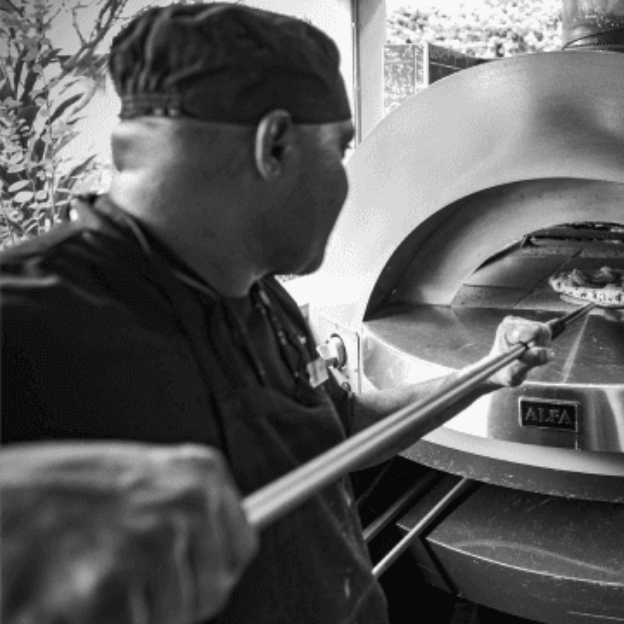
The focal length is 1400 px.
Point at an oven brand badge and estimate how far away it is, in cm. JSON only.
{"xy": [548, 413], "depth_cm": 253.6}
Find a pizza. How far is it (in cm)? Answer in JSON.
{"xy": [619, 287], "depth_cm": 292.1}
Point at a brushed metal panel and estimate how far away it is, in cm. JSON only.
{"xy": [623, 379], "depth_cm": 251.1}
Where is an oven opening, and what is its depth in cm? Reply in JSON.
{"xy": [597, 253], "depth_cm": 332.7}
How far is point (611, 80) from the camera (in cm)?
257.6
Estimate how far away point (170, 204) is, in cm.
182.8
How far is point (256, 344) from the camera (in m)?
1.973
